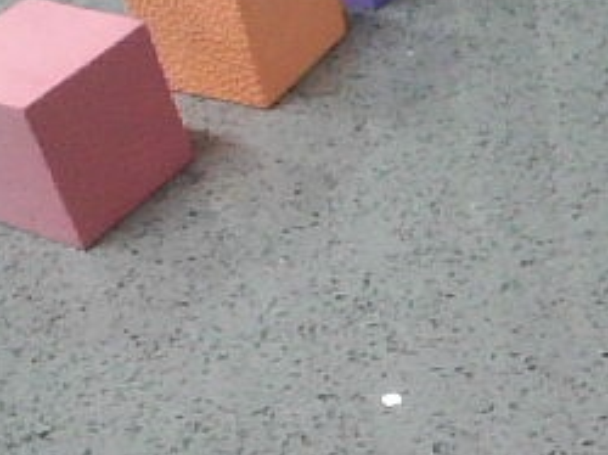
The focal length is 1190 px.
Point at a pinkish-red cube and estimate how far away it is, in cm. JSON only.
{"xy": [47, 105], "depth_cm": 39.3}
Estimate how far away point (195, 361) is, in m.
0.373
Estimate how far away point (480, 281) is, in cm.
38.6
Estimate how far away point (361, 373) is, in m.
0.361
